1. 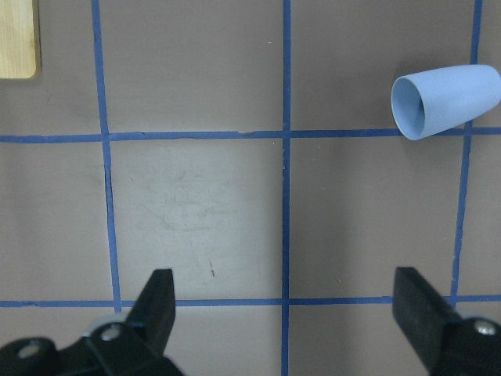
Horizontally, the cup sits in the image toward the right.
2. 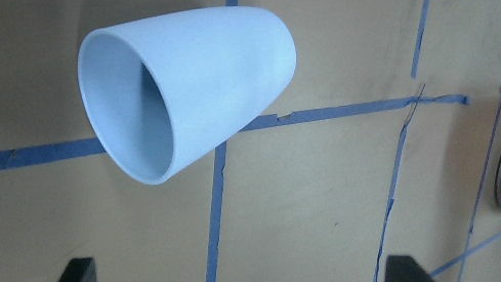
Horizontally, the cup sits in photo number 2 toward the left.
